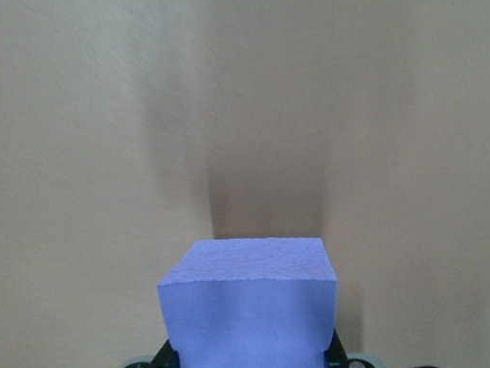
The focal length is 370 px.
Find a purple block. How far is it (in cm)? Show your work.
Pixel: (250, 304)
Edge pixels: (167, 332), (332, 332)
Span in pixels = 332 − 167 = 165 px
True span ≈ 5.4 cm
Depth = focal length × true span / span in pixels = 370 × 5.4 / 165 = 12.1 cm
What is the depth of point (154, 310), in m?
0.21
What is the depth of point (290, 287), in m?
0.12
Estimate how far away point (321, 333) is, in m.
0.12
